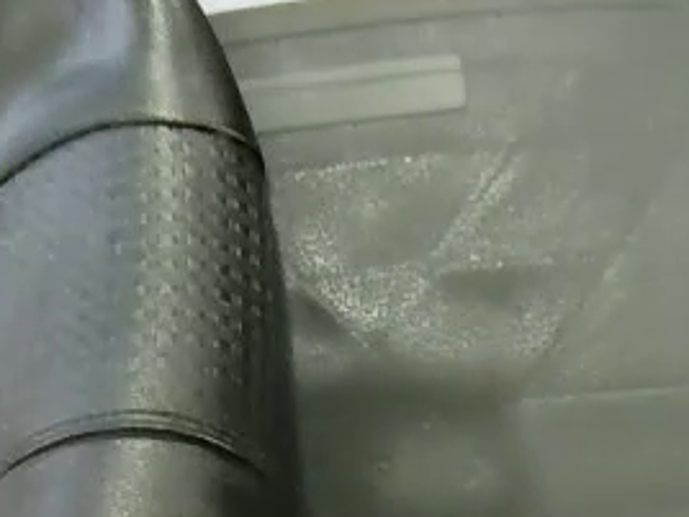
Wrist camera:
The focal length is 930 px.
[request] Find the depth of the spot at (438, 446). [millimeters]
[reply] 234 mm
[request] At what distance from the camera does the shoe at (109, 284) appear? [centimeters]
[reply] 17.3 cm
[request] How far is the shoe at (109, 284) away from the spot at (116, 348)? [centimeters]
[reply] 1.4 cm
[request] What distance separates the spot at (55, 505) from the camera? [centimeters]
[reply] 14.8 cm
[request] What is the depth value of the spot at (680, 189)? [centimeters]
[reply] 23.4 cm
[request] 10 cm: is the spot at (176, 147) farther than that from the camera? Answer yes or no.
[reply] yes
